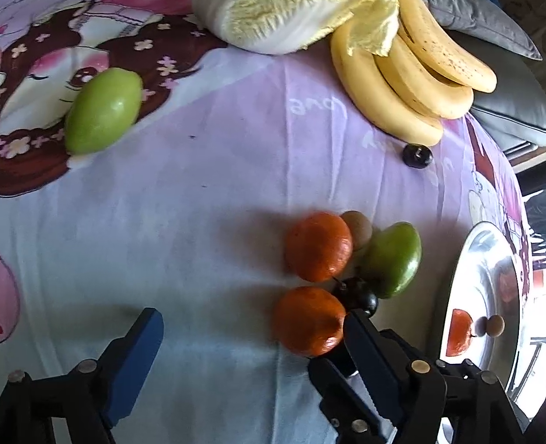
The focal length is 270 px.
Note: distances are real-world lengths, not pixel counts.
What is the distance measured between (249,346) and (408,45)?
243 mm

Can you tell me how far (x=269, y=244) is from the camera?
14.3 cm

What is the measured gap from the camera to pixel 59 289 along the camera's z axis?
0.312ft

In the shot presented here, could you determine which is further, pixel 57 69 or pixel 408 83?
pixel 408 83

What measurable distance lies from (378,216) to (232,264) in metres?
0.110

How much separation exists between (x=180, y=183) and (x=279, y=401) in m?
0.129

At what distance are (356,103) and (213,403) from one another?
0.231 metres

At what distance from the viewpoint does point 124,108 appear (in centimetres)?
11.0

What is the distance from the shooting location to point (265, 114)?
16.4 cm

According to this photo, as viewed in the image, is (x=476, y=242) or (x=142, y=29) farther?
(x=476, y=242)

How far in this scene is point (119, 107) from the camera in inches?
4.21

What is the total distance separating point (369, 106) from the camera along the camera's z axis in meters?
0.194

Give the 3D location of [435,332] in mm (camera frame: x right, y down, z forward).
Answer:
(130, 82, 169)

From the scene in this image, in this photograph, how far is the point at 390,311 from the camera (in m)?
0.165

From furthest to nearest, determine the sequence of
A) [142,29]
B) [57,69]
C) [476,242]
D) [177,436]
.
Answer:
[476,242], [142,29], [57,69], [177,436]

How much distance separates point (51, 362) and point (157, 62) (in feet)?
0.624

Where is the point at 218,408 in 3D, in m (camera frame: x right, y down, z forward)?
(-0.026, 0.094, 0.109)

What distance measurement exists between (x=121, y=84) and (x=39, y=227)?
84 millimetres

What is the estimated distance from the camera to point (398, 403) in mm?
60

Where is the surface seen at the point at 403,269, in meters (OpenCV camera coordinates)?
(0.079, 0.027, 0.145)

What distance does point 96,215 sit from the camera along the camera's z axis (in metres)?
0.112

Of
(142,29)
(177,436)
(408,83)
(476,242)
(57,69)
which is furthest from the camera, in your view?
(476,242)

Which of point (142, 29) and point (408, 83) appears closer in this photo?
point (142, 29)
